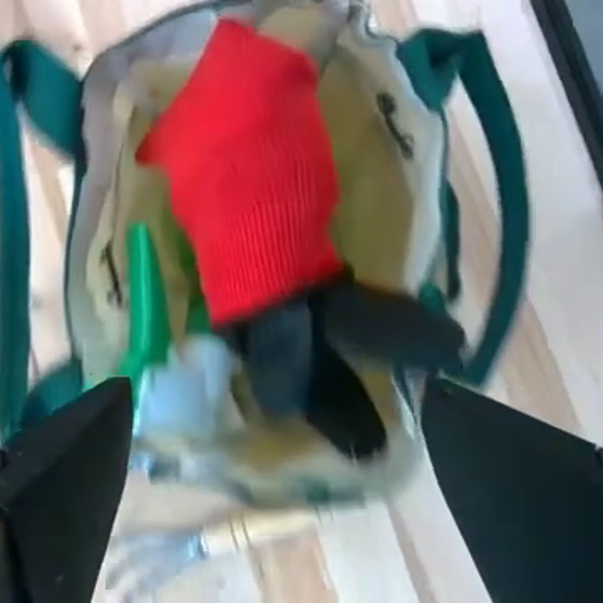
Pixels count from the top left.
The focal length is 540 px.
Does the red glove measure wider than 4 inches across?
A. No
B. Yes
A.
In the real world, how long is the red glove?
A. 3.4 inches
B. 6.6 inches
A.
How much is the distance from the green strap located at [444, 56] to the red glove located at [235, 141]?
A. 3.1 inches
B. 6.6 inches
A.
